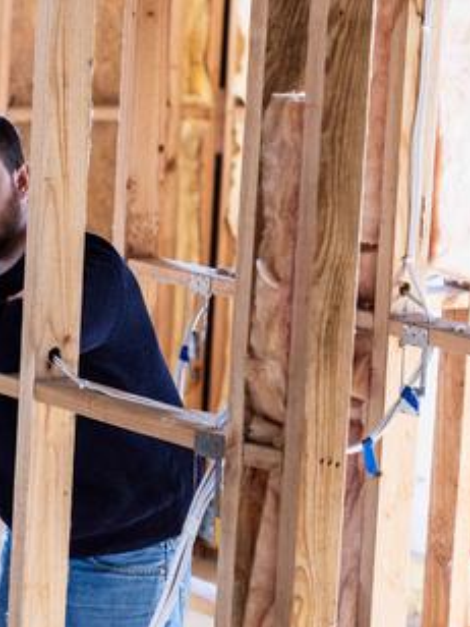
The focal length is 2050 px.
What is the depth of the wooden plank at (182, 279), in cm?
438.3
